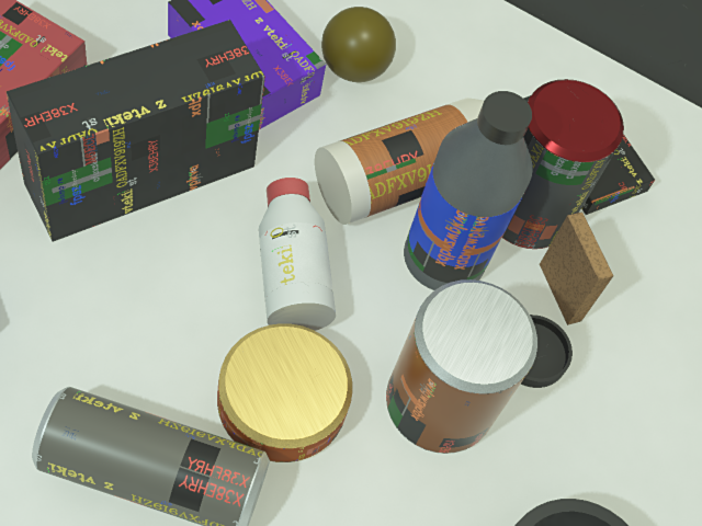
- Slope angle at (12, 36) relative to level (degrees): 0 deg
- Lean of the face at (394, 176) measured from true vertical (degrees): 46 deg
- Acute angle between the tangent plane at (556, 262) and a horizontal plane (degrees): 90 deg
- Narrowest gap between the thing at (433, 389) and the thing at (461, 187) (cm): 4.7cm
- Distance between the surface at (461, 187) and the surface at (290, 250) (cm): 12.6cm
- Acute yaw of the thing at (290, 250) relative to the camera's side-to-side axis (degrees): 83 deg
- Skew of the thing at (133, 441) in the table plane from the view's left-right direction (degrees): 17 deg
